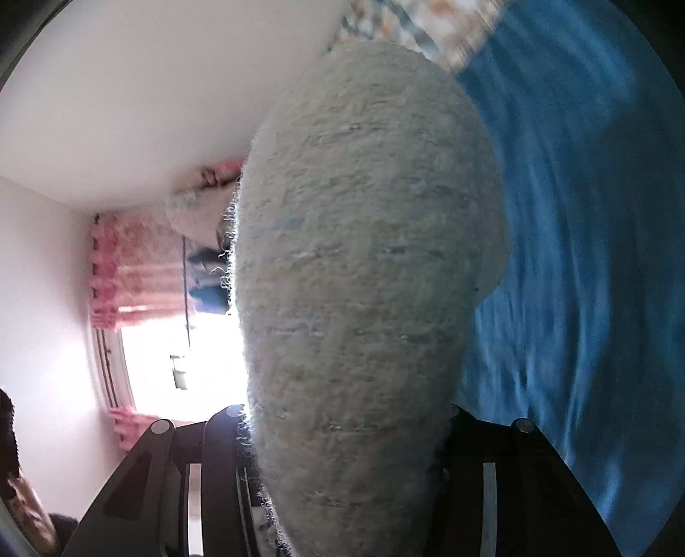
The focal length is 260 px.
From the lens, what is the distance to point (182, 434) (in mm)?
65

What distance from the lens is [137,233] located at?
1.67 meters

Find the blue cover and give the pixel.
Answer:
(578, 257)

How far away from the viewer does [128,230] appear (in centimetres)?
165.0

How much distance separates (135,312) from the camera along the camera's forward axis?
1663 mm

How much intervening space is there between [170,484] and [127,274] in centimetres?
237.8

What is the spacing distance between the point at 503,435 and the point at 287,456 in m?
0.06

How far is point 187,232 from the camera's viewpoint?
5.300 ft

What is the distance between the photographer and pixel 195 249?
5.559 ft

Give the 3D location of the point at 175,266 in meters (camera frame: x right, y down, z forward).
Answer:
(-1.310, -0.195, 1.761)

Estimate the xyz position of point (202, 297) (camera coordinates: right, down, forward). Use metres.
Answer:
(-0.963, 0.043, 1.635)

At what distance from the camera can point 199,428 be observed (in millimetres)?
69

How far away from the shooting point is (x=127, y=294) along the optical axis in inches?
64.79
